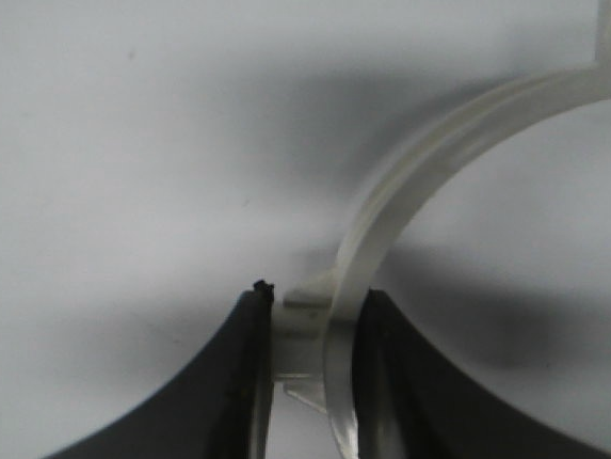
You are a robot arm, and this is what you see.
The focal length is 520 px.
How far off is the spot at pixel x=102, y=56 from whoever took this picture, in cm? Approximately 14.5 centimetres
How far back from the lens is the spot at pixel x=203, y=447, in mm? Approximately 63 millimetres
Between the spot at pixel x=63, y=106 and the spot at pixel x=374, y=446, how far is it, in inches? Approximately 4.7 inches
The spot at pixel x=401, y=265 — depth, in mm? Approximately 156 millimetres
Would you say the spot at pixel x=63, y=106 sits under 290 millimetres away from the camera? Yes
